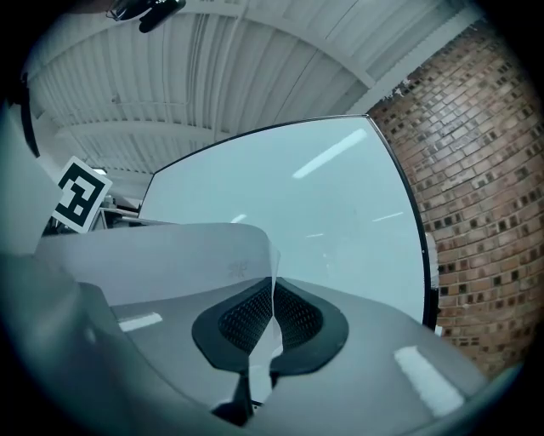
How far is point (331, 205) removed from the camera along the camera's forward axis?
270 millimetres

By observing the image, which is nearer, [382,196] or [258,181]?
[382,196]

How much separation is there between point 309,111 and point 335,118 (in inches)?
53.60

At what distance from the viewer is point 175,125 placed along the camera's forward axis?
1359 millimetres

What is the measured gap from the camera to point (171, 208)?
0.44m

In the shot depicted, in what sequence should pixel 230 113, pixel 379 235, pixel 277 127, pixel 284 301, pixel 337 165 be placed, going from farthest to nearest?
pixel 230 113, pixel 277 127, pixel 337 165, pixel 379 235, pixel 284 301

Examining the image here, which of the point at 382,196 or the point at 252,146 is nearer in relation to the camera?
the point at 382,196

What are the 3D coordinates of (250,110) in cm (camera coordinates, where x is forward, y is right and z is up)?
(131.0, -28.0, 131.9)

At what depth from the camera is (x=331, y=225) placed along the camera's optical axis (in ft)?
0.84

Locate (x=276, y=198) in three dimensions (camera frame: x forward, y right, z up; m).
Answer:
(0.316, 0.009, 0.045)

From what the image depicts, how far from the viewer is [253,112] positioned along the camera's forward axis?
1.35m

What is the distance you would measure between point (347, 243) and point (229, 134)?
81.08 inches

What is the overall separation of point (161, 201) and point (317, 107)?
1.79 meters

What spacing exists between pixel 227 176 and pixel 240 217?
163 mm

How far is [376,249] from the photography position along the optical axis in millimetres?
213

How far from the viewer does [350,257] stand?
8.85 inches

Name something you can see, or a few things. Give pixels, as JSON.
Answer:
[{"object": "paper", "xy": [162, 256]}]

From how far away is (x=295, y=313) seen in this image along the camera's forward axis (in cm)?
7.8
